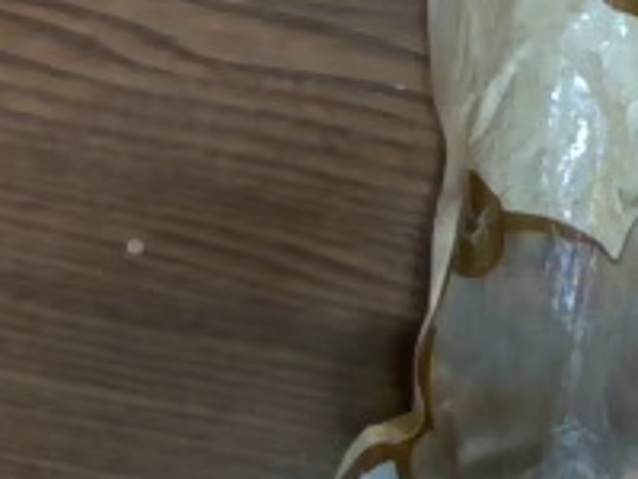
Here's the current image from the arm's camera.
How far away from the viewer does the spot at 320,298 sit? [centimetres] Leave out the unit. 26.2
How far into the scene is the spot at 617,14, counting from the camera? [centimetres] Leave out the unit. 20.3
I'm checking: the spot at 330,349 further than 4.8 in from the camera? Yep.
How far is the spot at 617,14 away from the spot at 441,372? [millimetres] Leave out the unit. 87
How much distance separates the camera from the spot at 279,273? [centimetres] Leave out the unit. 26.3
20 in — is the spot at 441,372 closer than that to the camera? Yep.
